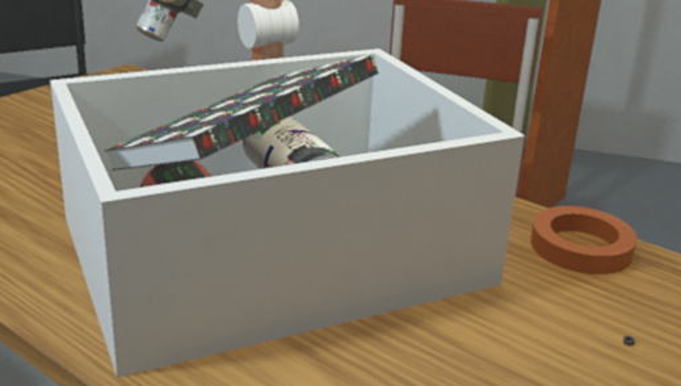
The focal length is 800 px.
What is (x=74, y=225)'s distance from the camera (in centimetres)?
84.8

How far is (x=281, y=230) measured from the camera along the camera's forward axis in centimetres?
69.8

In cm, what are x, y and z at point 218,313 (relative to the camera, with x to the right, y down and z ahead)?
(-10.8, 10.6, 70.7)

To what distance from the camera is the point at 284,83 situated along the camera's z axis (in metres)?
0.834

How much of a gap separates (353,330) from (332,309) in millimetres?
29

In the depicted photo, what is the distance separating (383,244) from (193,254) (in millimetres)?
185

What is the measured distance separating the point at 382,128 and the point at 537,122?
1742 millimetres

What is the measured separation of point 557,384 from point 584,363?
45mm

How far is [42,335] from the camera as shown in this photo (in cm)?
73.6

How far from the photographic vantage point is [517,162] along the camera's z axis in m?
0.784

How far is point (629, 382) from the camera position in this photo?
71.8 centimetres

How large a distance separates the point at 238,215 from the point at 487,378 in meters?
0.262

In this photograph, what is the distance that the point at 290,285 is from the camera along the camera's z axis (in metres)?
0.728

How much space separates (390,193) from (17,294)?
383 mm

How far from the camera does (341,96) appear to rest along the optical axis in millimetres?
1003

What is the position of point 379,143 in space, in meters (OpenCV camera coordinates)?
(0.050, -0.063, 1.024)

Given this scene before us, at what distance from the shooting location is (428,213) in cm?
76.3

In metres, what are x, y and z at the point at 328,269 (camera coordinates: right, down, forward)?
(-0.011, 0.071, 0.740)
